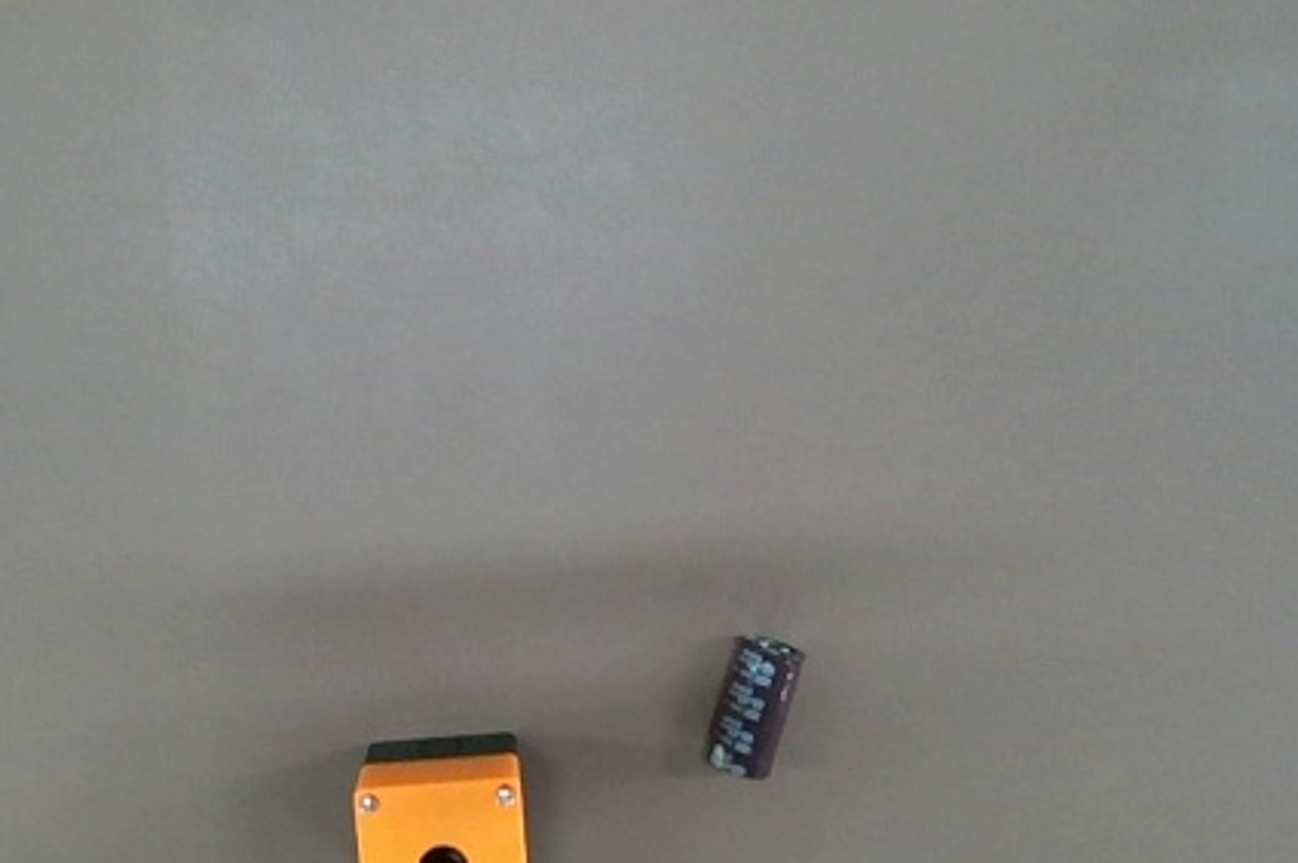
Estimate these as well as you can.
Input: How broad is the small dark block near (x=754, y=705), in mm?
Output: About 34 mm, judging by the image.
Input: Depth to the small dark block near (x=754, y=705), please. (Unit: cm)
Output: About 54.1 cm from the camera.
